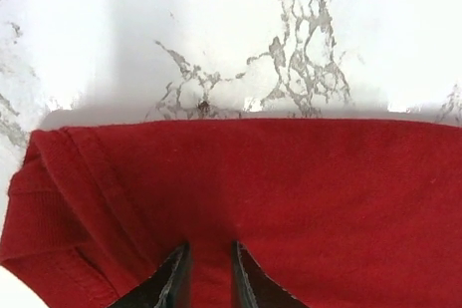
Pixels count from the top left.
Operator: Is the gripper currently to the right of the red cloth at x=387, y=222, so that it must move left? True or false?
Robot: False.
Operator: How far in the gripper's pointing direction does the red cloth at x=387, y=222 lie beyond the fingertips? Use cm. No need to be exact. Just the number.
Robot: 1
